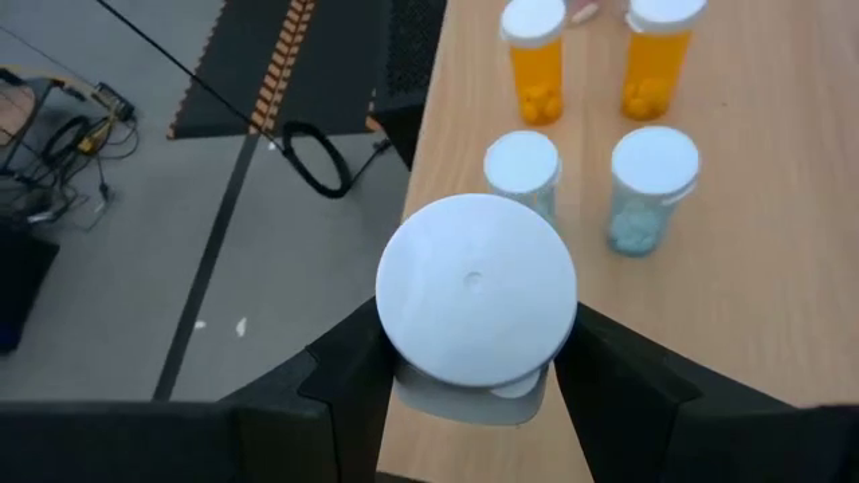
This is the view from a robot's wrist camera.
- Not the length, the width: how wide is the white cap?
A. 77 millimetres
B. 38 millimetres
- B.
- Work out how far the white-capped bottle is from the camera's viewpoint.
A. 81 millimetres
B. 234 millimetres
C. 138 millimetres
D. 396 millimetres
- A.
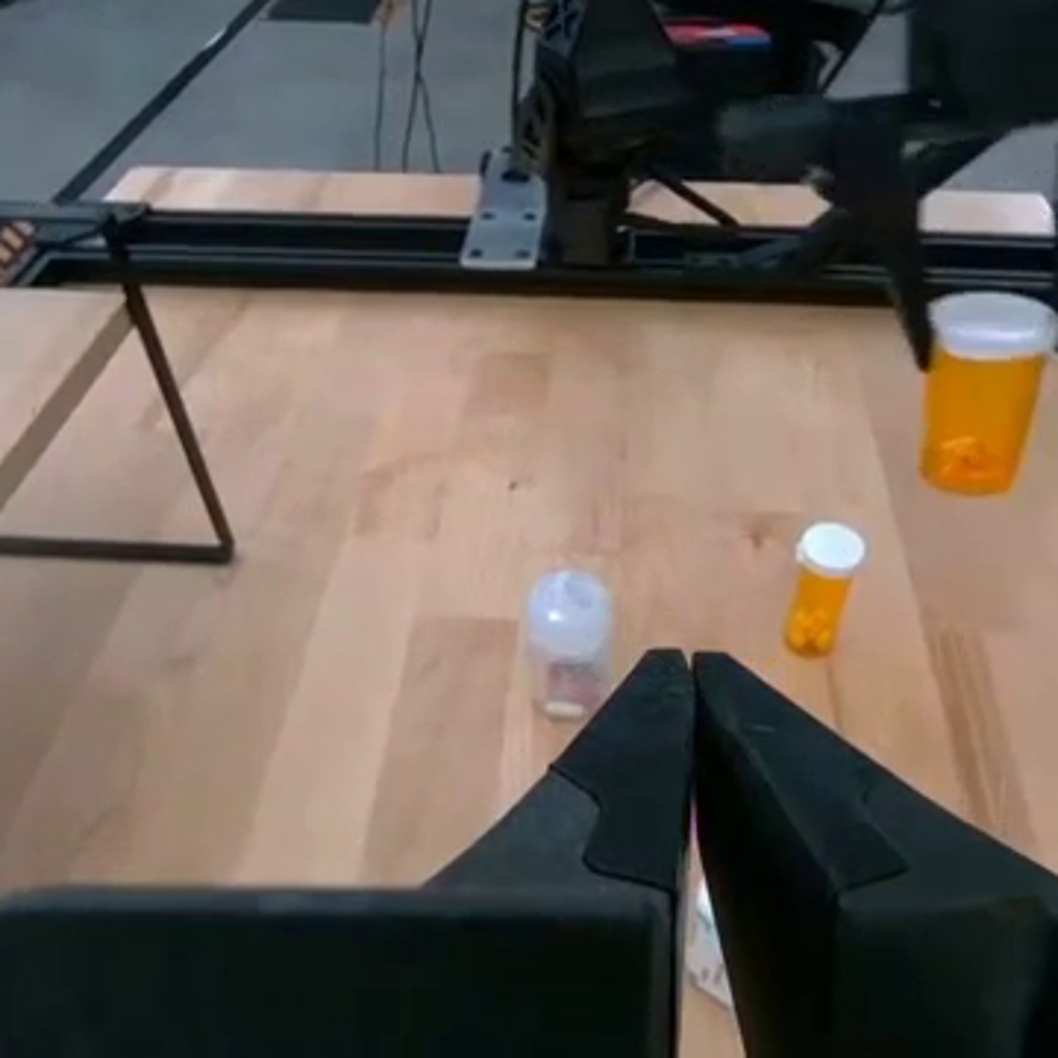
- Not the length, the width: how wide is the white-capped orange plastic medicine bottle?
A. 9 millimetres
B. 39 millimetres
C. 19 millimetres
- B.
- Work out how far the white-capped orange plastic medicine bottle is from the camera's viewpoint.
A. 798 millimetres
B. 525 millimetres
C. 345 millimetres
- C.
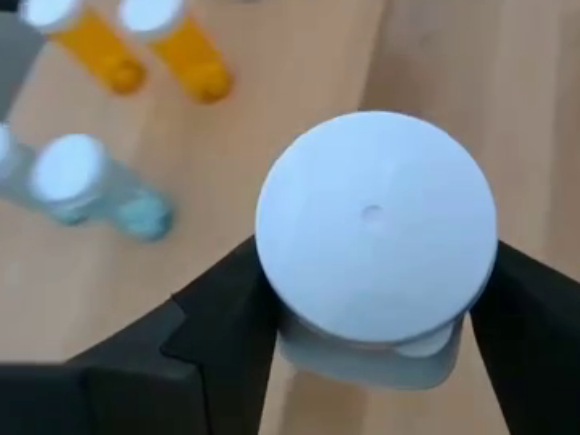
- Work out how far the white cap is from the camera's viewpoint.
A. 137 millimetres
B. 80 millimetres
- B.
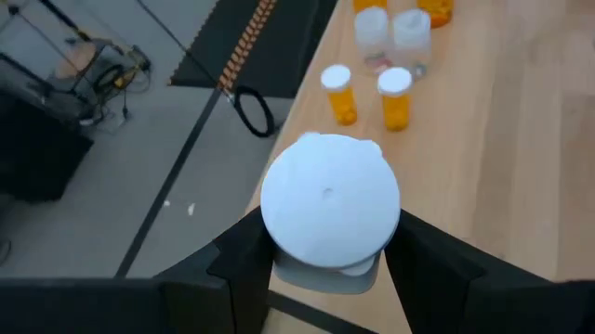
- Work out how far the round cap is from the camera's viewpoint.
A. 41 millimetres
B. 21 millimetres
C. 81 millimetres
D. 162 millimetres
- C.
